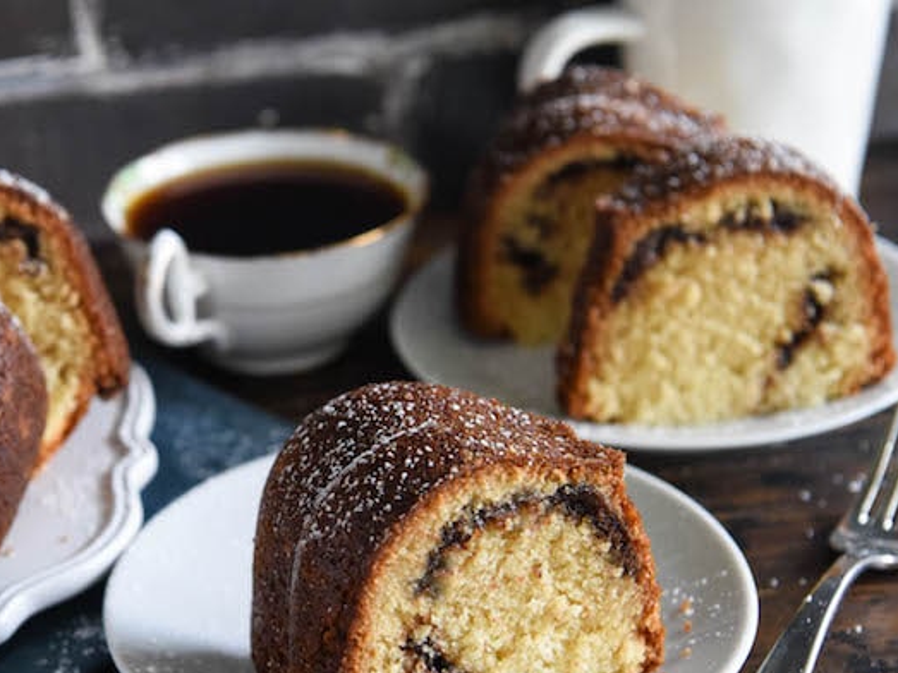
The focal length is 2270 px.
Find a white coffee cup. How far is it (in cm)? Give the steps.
Location: (266, 284)
Opposite edges: (136, 277), (411, 232)
Size in the image = √((411 − 136)² + (277 − 232)²) = 279 px
True size ≈ 9.2 cm
Distance from the camera = focal length × true size ÷ size in the image = 2270 × 9.2 ÷ 279 = 74.9 cm
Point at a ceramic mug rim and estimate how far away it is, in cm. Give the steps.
Location: (309, 148)
Opposite edges: (110, 179), (426, 175)
Size in the image = √((426 − 110)² + (179 − 175)²) = 316 px
True size ≈ 11.1 cm
Distance from the camera = focal length × true size ÷ size in the image = 2270 × 11.1 ÷ 316 = 79.7 cm
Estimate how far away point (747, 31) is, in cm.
76.9
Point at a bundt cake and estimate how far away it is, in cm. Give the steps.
Location: (443, 575)
Opposite edges: (254, 579), (653, 569)
Size in the image = √((653 − 254)² + (579 − 569)²) = 399 px
True size ≈ 9.6 cm
Distance from the camera = focal length × true size ÷ size in the image = 2270 × 9.6 ÷ 399 = 54.6 cm
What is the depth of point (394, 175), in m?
0.789
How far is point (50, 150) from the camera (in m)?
0.885
